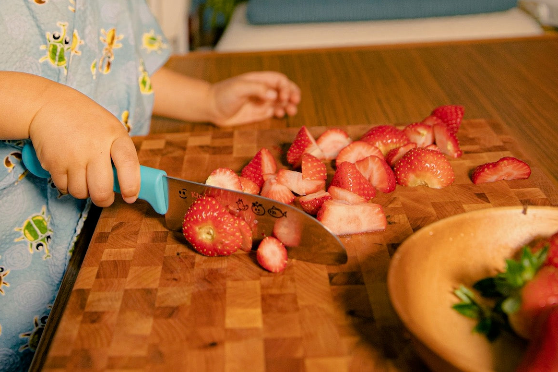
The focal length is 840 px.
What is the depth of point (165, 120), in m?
0.760
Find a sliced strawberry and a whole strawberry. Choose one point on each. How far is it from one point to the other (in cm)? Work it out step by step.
Sliced strawberry: pixel (351, 217), depth ≈ 52.1 cm
Whole strawberry: pixel (211, 227), depth ≈ 50.5 cm
Offset across the image ≈ 8.6 cm
Depth offset = 52.1 - 50.5 = 1.6 cm
Straight-line distance = sqrt(offset across the image^2 + depth offset^2) = sqrt(8.6^2 + 1.6^2) = 8.7 cm
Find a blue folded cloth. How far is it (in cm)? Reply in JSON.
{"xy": [377, 4], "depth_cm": 110.9}
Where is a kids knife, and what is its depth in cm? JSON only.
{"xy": [245, 204], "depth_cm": 51.1}
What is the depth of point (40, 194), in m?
0.624
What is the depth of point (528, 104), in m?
0.725
